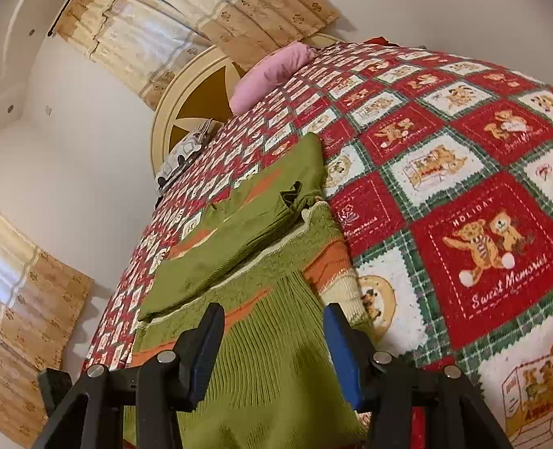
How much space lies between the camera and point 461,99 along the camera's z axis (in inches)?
8.40

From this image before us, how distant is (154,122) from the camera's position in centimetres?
166.1

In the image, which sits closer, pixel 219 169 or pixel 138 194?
pixel 219 169

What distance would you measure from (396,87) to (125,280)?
118.6cm

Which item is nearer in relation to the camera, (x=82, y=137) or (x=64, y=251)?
(x=64, y=251)

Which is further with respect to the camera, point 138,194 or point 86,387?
point 138,194

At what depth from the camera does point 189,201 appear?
2.709 feet

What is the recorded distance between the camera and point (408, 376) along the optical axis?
6.0 cm

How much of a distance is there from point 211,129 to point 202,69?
449mm

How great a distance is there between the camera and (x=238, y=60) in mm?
1374

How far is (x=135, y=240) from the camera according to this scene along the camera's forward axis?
2.04 m

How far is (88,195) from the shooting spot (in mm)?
1795

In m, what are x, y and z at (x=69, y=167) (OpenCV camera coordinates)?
(-1.897, -0.579, 1.690)

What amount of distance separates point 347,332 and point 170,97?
1.92m

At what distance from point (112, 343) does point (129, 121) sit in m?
1.74

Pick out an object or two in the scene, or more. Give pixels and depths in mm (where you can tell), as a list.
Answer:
- pink pillow (270, 75): 1064 mm
- folded green garment (237, 229)
- patterned cushion (185, 152): 1465 mm
- blanket (472, 209)
- round cream headboard (197, 99): 1564 mm

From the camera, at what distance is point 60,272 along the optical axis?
4.299 feet

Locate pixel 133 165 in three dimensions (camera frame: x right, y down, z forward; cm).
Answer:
(-124.1, -53.7, 189.2)
